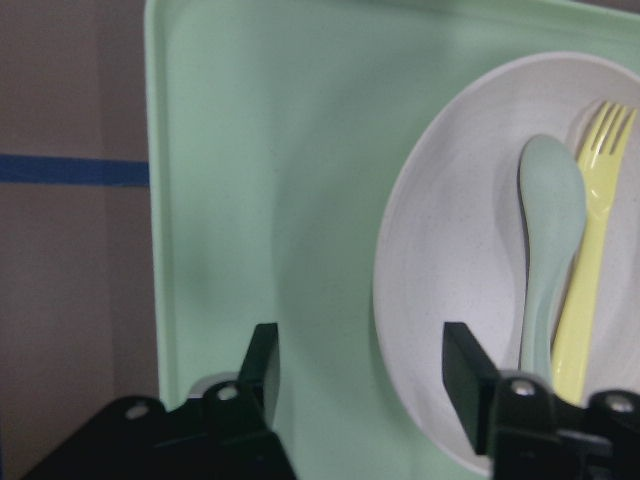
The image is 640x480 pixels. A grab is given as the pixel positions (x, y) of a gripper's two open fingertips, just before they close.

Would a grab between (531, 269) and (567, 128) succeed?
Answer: No

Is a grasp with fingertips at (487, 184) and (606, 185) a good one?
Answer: Yes

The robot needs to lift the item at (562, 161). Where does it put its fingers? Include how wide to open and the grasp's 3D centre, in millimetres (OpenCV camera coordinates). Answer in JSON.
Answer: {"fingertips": [[498, 197], [596, 199]], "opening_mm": 56, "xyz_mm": [105, -19, 223]}

